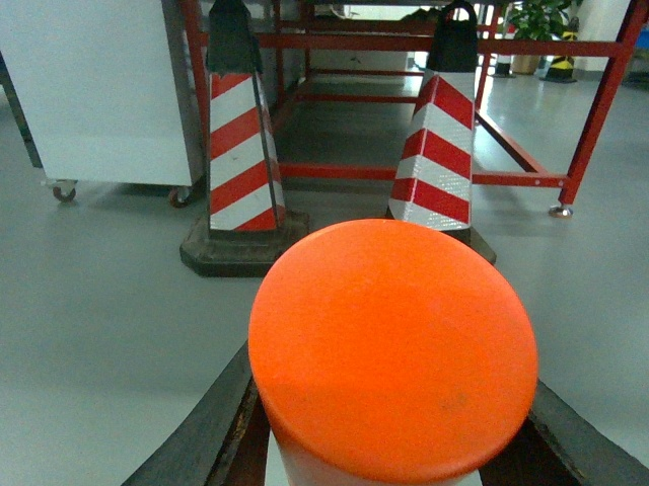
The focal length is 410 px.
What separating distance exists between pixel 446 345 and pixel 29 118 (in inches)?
65.36

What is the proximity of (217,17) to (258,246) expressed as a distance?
1.835ft

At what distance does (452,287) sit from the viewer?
6.6 cm

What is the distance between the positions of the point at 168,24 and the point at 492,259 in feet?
3.749

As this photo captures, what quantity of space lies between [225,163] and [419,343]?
3.469 ft

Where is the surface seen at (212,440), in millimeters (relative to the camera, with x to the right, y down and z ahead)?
(-19, 29, 64)

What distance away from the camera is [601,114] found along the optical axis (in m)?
1.282

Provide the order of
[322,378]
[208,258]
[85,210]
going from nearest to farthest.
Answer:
1. [322,378]
2. [208,258]
3. [85,210]

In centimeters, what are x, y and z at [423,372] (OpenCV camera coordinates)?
(1.4, 1.8, 6.1)

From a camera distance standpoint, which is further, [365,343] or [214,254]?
[214,254]

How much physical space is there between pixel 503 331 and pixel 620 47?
1.491m

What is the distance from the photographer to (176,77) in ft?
4.035

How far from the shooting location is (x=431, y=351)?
0.204ft

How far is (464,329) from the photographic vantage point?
0.209 feet

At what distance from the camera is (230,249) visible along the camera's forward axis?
1125 millimetres

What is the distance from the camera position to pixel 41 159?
4.563 ft

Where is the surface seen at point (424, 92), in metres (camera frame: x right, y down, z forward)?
(0.239, -0.416, 1.055)

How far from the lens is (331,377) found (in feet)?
0.201

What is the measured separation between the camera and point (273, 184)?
42.93 inches

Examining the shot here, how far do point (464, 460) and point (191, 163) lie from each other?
1438 millimetres

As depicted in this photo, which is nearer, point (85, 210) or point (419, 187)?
point (419, 187)

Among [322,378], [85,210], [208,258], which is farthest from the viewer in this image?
[85,210]
